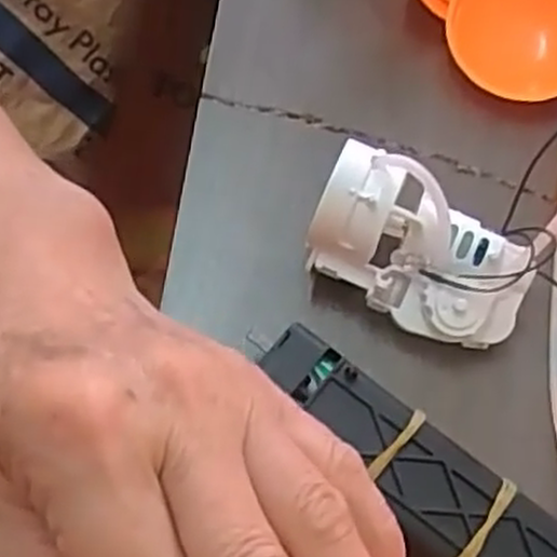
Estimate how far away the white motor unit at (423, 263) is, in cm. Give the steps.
Edge pixels: (324, 187), (517, 315)
Real size: about 7.1 cm
Apparent size = sqrt((517 - 324)^2 + (315 - 187)^2) = 232 px
Focal length: about 840 px
Distance from the camera = focal length * real size / apparent size = 840 * 7.1 / 232 = 25.7 cm
